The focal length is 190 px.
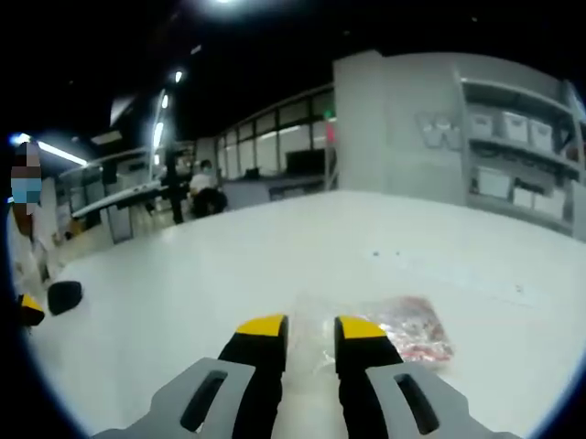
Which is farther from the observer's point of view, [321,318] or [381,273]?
[381,273]

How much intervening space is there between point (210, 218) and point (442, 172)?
2.69m

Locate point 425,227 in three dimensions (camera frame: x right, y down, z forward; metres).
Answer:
(0.284, 0.000, 0.397)

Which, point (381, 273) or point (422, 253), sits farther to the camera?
point (422, 253)

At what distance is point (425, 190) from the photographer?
2265 mm

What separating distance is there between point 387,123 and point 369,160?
0.64 meters

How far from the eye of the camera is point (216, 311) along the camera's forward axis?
0.17 metres

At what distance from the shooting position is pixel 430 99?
185.6 centimetres

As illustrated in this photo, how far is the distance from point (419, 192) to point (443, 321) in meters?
2.69

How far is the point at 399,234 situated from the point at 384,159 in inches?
99.61

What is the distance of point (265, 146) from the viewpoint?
4570 mm

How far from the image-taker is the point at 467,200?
6.236 ft

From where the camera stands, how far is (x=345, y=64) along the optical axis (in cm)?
227.1

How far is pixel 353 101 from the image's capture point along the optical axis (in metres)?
2.45

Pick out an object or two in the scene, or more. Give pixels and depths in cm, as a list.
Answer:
- white counter (275, 247): 32.9 cm

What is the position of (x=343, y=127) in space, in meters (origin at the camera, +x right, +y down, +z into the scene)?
(0.592, -1.555, 2.680)

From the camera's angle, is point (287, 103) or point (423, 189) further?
point (287, 103)

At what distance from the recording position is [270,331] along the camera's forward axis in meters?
0.08
